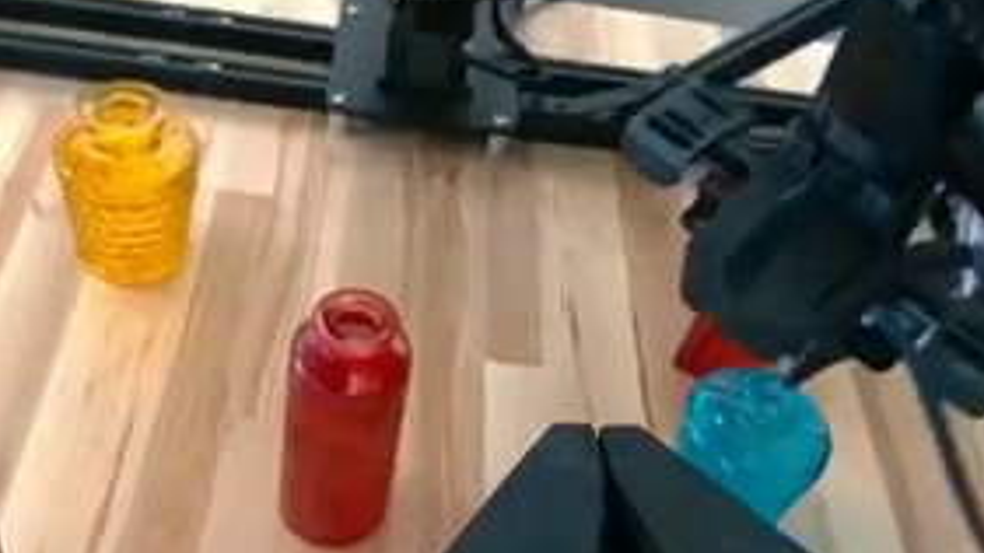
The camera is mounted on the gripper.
Measured across, the red vase at pixel [351, 351] comes to 5cm.
The distance between the lens and the red vase at pixel [351, 351] is 46cm.
